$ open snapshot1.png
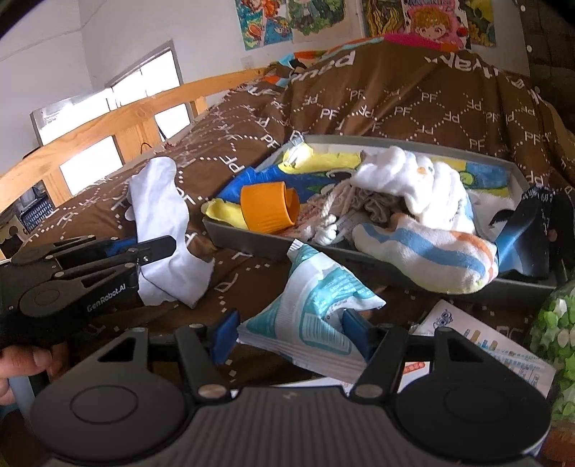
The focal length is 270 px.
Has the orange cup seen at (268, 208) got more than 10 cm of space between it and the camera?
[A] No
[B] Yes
[B] Yes
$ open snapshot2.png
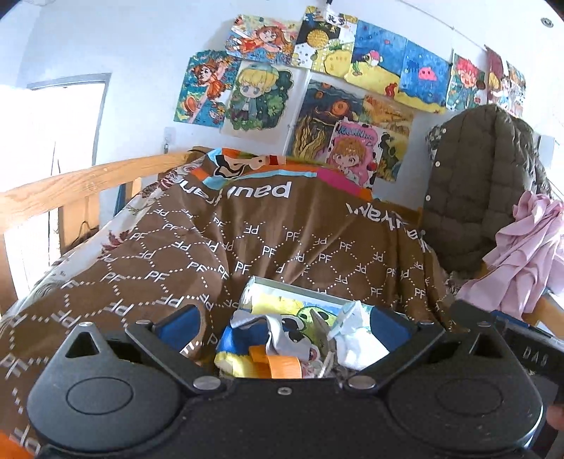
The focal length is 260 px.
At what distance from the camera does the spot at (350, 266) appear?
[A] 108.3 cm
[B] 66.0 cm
[B] 66.0 cm
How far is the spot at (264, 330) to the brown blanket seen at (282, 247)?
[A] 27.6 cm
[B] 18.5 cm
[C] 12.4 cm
[A] 27.6 cm
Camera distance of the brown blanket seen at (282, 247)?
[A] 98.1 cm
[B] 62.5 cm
[B] 62.5 cm
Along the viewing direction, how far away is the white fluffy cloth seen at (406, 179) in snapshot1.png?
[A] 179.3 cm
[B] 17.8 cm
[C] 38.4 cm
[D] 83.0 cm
[B] 17.8 cm
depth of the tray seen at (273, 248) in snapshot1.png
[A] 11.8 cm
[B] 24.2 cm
[B] 24.2 cm
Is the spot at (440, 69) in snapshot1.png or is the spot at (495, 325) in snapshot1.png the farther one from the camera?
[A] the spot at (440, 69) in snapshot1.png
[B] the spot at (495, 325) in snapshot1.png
[A] the spot at (440, 69) in snapshot1.png
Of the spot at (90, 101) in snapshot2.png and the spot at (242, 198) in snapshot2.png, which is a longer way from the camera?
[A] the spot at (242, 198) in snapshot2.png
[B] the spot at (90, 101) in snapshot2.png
[B] the spot at (90, 101) in snapshot2.png
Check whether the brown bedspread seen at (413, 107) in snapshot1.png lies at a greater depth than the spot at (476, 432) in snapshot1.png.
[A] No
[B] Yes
[B] Yes
